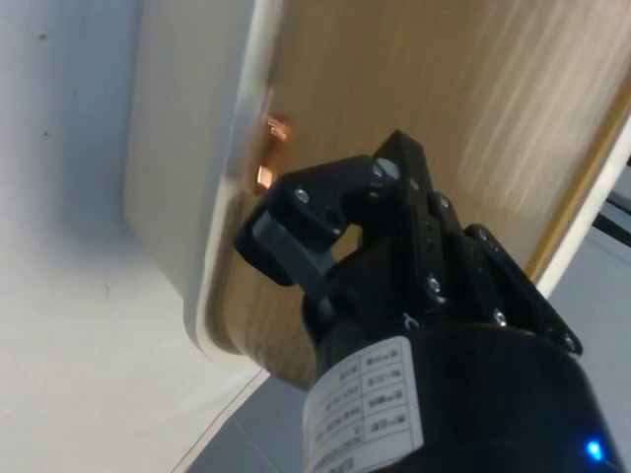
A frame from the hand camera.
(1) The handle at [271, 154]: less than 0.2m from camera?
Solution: no
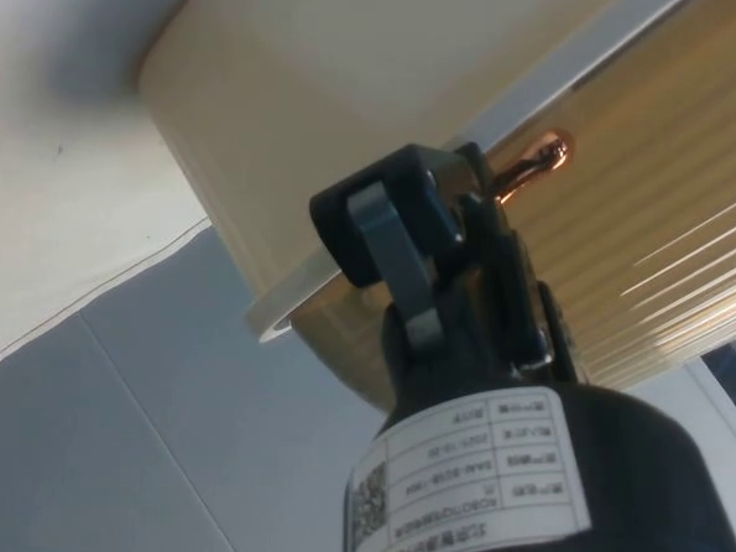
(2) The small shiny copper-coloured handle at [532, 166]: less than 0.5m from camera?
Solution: yes
